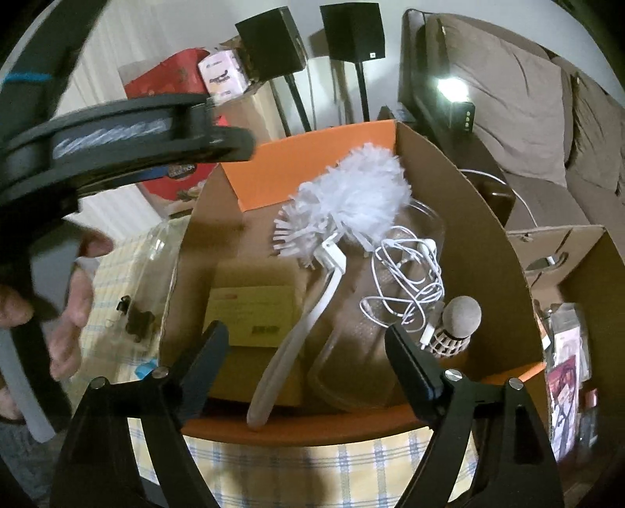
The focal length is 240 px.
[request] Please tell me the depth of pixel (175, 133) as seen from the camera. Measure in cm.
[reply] around 5.6 centimeters
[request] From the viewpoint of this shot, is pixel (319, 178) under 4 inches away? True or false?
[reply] false
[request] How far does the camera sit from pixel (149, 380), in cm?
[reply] around 6.1 centimeters
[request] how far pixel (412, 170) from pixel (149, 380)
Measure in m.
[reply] around 0.301 meters
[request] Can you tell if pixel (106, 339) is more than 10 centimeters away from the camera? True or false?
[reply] true
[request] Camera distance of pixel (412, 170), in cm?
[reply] around 25.3 centimeters
